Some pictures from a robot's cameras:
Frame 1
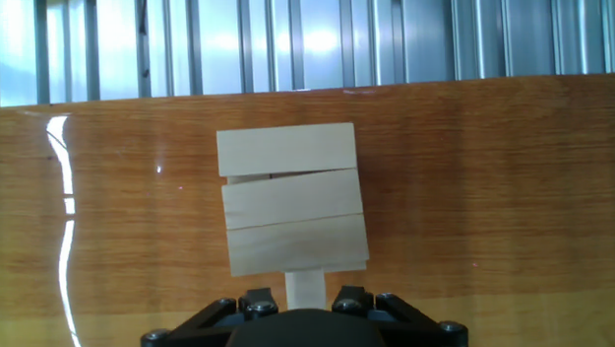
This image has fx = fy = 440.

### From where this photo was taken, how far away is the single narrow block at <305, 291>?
The distance from the camera to the single narrow block at <305, 291> is 28.3cm.

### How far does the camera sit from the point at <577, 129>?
The point at <577, 129> lies at roughly 33.7cm from the camera.

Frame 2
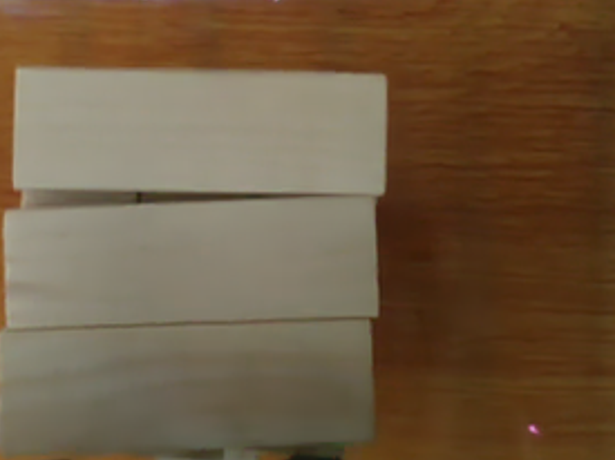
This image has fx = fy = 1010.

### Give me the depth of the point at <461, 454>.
The depth of the point at <461, 454> is 31.1cm.

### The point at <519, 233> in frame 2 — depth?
The camera's distance to the point at <519, 233> in frame 2 comes out to 31.2cm.

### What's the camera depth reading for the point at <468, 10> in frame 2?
The point at <468, 10> in frame 2 has a depth from the camera of 30.9cm.

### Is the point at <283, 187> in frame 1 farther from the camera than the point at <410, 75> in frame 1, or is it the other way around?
Of the point at <283, 187> in frame 1 and the point at <410, 75> in frame 1, the camera is farther from the point at <410, 75> in frame 1.

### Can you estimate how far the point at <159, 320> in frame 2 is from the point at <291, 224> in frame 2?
The segment joining the point at <291, 224> in frame 2 and the point at <159, 320> in frame 2 has a length of 3.3cm.

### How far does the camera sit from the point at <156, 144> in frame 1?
The point at <156, 144> in frame 1 is at a depth of 34.4cm.

